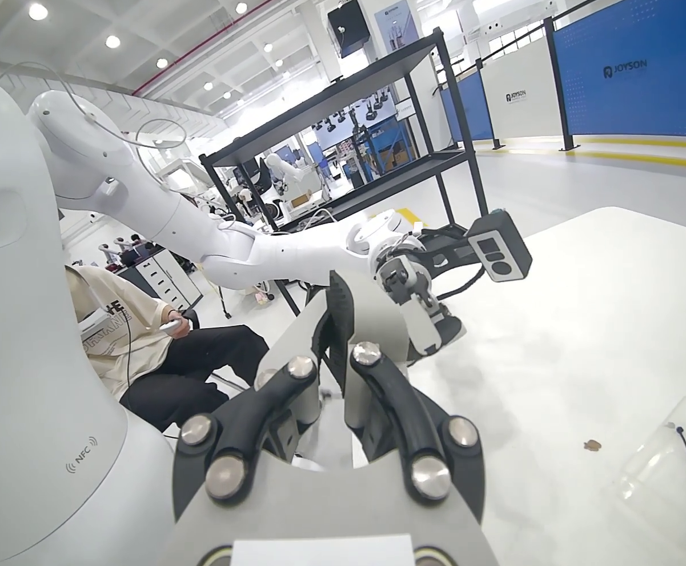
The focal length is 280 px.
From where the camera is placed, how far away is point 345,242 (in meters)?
0.402

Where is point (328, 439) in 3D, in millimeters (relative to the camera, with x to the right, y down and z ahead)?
(-51, 527, 949)

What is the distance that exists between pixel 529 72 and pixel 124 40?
474.5 centimetres

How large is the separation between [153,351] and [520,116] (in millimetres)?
2720

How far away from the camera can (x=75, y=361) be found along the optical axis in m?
0.280

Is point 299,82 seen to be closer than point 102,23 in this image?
No

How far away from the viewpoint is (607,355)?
0.303 meters

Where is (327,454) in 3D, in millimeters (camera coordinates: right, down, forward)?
(-52, 550, 905)

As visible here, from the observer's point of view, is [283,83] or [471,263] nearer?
[471,263]

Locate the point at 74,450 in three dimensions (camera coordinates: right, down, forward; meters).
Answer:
(-0.256, 0.161, 0.253)

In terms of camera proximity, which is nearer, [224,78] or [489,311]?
[489,311]

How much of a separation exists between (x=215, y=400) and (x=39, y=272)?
58.0 centimetres

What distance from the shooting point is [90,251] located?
10.893 ft

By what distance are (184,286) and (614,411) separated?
229.9 cm

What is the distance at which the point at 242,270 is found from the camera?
0.468m

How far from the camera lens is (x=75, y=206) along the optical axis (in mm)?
368

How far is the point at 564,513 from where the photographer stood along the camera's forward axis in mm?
217

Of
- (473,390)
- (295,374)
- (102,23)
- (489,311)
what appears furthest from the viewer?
(102,23)

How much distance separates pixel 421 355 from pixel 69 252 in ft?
15.831

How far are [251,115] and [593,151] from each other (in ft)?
16.016

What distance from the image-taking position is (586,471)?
0.233 meters

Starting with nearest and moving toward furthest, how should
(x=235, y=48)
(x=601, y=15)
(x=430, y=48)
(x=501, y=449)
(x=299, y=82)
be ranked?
(x=501, y=449) → (x=430, y=48) → (x=601, y=15) → (x=235, y=48) → (x=299, y=82)

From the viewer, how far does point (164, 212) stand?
405 mm
